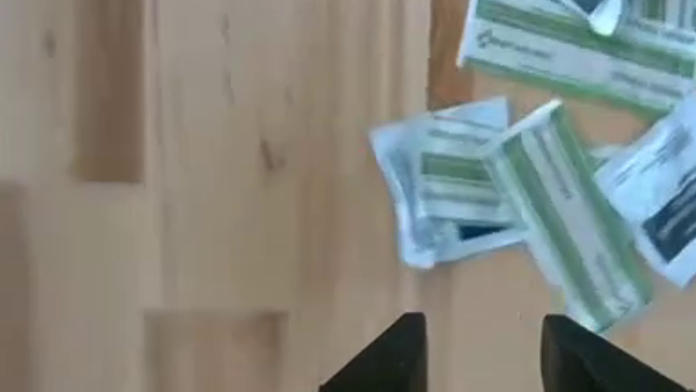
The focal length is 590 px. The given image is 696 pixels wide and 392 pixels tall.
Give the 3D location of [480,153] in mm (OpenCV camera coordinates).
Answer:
(45, -14, 195)

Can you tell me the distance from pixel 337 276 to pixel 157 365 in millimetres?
63

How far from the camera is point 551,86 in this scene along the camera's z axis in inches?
7.74

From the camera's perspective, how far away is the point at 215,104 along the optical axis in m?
0.190

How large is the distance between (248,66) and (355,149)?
0.041m

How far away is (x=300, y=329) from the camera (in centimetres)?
19.6

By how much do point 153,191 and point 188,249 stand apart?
20 mm

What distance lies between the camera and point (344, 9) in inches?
7.52

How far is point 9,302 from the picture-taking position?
188 millimetres

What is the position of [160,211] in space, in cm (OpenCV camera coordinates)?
(-5.6, 0.5, 19.0)

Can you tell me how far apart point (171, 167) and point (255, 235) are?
1.25 inches

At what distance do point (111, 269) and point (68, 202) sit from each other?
0.023 metres

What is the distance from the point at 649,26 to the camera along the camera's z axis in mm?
196

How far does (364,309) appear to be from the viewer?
19.7cm

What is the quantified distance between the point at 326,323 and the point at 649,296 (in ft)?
0.395

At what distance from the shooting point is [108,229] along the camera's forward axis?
0.189m

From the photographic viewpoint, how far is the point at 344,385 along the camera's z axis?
7.4 cm

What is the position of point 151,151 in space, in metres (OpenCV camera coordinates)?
(-0.058, -0.013, 0.189)
